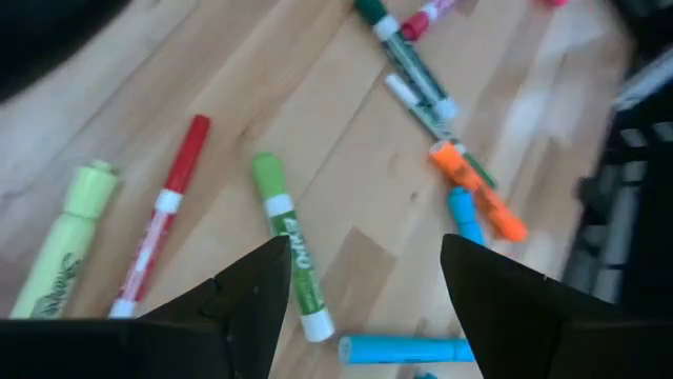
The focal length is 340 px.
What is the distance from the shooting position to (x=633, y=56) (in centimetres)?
45.8

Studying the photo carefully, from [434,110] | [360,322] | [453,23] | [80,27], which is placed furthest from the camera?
[453,23]

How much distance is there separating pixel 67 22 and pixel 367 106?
184 mm

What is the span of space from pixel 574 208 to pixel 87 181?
433 millimetres

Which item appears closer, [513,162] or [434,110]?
[434,110]

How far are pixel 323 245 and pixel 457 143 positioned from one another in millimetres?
146

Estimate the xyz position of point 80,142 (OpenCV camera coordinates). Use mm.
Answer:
(-134, -26, 174)

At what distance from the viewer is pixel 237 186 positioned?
0.684ft

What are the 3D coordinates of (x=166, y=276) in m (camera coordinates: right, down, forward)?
(-0.095, 0.046, 0.187)

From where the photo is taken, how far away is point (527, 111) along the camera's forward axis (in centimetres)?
34.5

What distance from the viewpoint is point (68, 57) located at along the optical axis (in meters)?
0.175

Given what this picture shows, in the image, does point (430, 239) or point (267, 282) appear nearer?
point (267, 282)

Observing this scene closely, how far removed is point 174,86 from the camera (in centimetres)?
19.7

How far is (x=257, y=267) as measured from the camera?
8.0 cm

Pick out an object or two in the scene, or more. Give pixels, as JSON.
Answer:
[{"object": "green-capped marker", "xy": [296, 244]}]

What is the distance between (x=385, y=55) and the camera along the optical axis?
269 mm

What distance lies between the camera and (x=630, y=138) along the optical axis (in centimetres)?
56.3

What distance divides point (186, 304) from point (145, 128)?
15.9cm
